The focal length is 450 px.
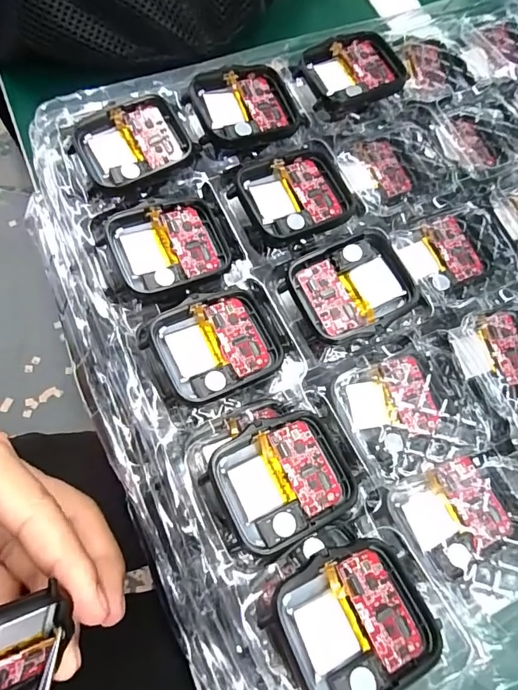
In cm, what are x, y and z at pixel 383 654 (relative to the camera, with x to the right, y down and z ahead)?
(3.5, 8.8, 12.8)

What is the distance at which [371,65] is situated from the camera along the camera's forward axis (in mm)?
215

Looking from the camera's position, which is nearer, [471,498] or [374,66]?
[471,498]

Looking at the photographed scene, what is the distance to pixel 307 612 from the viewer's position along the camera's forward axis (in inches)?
5.21

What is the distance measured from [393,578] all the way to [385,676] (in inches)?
1.03

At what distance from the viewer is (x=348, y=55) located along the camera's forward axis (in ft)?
0.715

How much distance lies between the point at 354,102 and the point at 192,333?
13.4cm

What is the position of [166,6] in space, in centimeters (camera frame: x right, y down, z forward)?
(-6.0, -21.7, 28.9)

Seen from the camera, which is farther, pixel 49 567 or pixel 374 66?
pixel 374 66

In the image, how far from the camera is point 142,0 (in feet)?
0.928

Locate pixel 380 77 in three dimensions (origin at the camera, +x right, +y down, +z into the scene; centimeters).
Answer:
(5.7, -12.6, 21.2)

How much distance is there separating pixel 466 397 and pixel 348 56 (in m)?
0.169

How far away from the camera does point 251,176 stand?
189 millimetres

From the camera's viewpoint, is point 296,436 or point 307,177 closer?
point 296,436

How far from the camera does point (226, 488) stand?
149mm

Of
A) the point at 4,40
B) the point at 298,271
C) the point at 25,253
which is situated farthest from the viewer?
the point at 25,253

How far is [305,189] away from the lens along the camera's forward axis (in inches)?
7.49

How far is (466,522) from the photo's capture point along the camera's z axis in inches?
6.33

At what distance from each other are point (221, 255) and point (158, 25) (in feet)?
0.693

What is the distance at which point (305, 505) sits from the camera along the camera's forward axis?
0.488ft

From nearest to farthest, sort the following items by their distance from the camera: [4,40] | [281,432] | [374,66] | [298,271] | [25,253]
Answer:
[281,432] → [298,271] → [374,66] → [4,40] → [25,253]

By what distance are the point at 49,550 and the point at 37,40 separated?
0.303m
